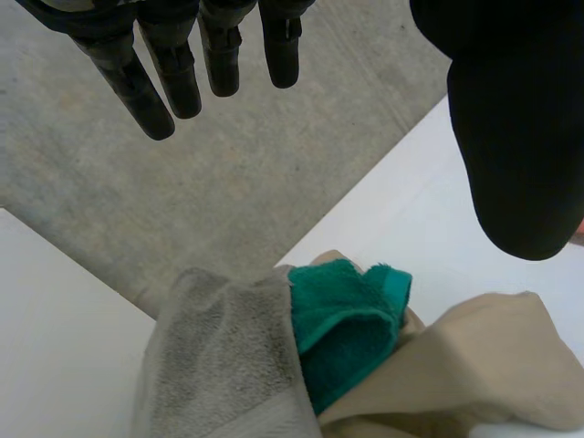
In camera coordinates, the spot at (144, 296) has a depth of 60.2cm.
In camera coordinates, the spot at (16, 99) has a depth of 48.7cm.
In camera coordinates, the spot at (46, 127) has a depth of 50.4cm.
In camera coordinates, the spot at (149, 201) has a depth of 57.0cm.
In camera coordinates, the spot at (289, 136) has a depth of 61.3cm.
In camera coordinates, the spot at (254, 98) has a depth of 58.2cm.
